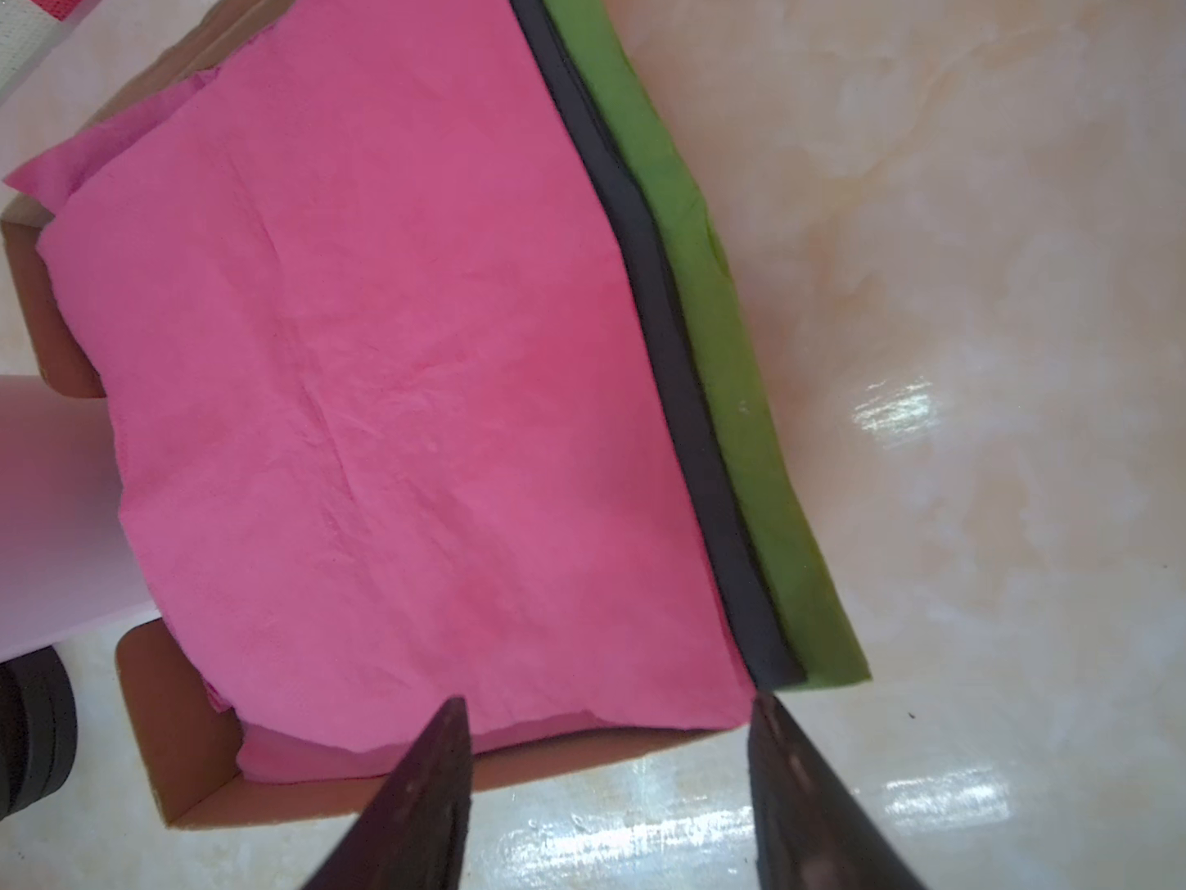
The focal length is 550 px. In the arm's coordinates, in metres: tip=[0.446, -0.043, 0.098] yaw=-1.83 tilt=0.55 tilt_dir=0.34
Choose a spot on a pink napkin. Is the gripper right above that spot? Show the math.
Pink napkin: pixel (329, 241)
Where the gripper would land: (637, 678)
Offset right in the picture ≈ -0.090 m
Offset up in the picture ≈ 0.093 m
Picture right, in the arm's axes = (cos(yaw), sin(yaw)) = (cos(-1.83), sin(-1.83)) = (-0.256, -0.967)
Picture up, in the arm's axes = (-sin(yaw), cos(yaw)) = (0.967, -0.256)
Move = offset right * picture right + offset up * picture up = -0.090 * (-0.256, -0.967) + 0.093 * (0.967, -0.256) = (0.113, 0.063) m
New position = tip + move = (0.446, -0.043) + (0.113, 0.063) = (0.559, 0.020) m
Distance to move = sqrt(0.113^2 + 0.063^2) = 0.129 m
Lined up (within 0.02 m)? 0.129 >= 0.02, so no
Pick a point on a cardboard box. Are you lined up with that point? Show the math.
Cardboard box: pixel (187, 739)
Where the gripper would land: (637, 678)
Offset right in the picture ≈ -0.160 m
Offset up in the picture ≈ -0.053 m
Picture right, in the arm's axes = (cos(yaw), sin(yaw)) = (cos(-1.83), sin(-1.83)) = (-0.256, -0.967)
Picture up, in the arm's axes = (-sin(yaw), cos(yaw)) = (0.967, -0.256)
Move = offset right * picture right + offset up * picture up = -0.160 * (-0.256, -0.967) + (-0.053) * (0.967, -0.256) = (-0.010, 0.168) m
New position = tip + move = (0.446, -0.043) + (-0.010, 0.168) = (0.436, 0.125) m
Distance to move = sqrt((-0.010)^2 + 0.168^2) = 0.168 m
Lined up (within 0.02 m)? 0.168 >= 0.02, so no
